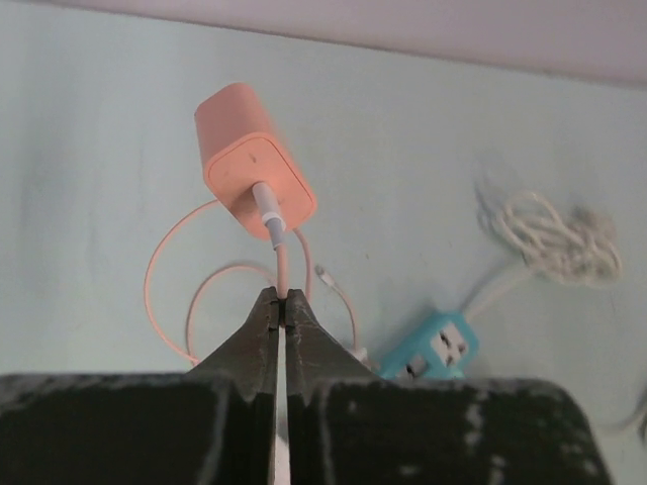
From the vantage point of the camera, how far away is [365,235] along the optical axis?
0.463 m

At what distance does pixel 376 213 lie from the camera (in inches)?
18.66

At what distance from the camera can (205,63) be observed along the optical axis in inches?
17.18

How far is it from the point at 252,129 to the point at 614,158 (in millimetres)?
647

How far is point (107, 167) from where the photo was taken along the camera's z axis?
1.250 feet

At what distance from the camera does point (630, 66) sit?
2.042ft

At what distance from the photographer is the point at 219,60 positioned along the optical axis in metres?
0.443

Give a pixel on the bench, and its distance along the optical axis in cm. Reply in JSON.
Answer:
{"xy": [10, 152], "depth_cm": 35.4}

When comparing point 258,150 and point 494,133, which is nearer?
point 258,150

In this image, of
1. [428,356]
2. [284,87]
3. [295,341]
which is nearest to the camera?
[295,341]

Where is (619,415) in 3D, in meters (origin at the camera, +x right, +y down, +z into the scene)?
(0.347, 0.204, 0.537)

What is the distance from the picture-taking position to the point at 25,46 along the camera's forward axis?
0.374 m

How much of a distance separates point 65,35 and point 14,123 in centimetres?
10.0

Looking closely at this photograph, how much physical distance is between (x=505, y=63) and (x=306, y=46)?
274 mm

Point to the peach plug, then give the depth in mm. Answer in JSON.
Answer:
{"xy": [255, 163], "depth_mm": 146}

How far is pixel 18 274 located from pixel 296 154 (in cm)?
27.8

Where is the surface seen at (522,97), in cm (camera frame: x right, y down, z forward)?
(25.8, -19.0, 58.7)

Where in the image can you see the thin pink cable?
(282,254)

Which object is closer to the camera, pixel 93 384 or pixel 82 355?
pixel 93 384

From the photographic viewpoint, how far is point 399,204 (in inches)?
19.17
